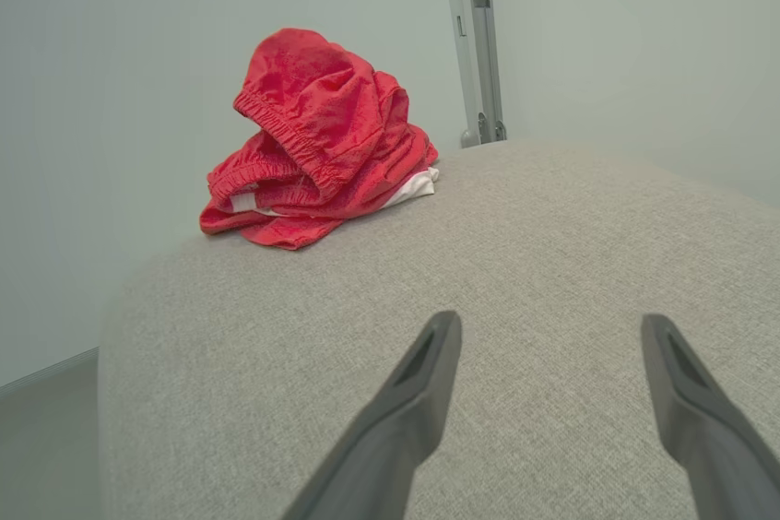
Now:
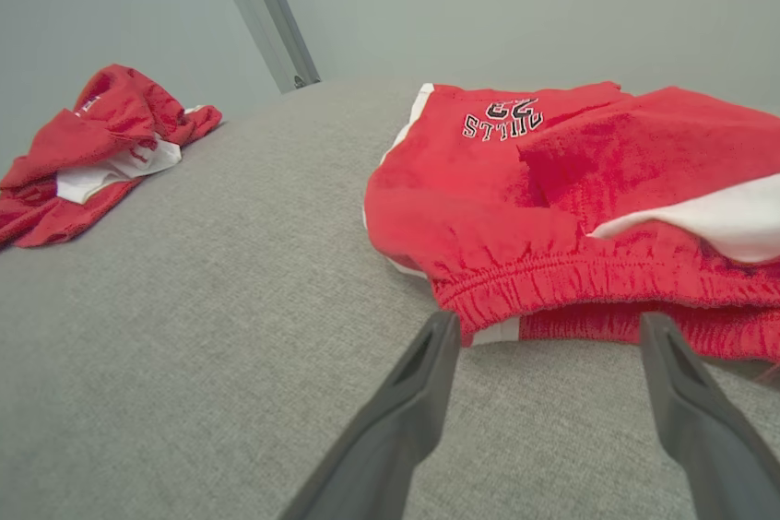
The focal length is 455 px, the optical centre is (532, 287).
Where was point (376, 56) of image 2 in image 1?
[564, 114]
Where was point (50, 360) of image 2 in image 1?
[269, 385]
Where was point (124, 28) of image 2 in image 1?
[360, 46]
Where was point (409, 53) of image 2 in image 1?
[598, 118]
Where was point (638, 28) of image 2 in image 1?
out of view
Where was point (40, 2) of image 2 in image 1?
[302, 10]
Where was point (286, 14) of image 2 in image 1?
[492, 58]
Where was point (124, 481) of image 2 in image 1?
out of view
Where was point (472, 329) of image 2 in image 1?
out of view
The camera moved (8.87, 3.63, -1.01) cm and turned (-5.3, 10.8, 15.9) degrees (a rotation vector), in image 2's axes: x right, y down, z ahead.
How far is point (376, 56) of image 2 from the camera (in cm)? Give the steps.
In image 1: (564, 114)
Lens distortion: small
Corrected for the turn = (564, 114) rotated by (5.3, -10.8, -15.9) degrees = (421, 71)
Shift in x = 421 − 376 = 45 px
Pixels from centre = 421 − 532 = -111 px
Depth = (focal length × move right − pixels from centre × move ahead) / shift = (455 × 8.87 − (-111) × (-1.01)) / 45 = (4035.85 − 112.11) / 45 = 3923.74 / 45 = 87.2 cm
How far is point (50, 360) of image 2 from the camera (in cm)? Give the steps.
In image 1: (269, 385)
Lens distortion: too large to triangulate
Depth ≈ 23.2 cm
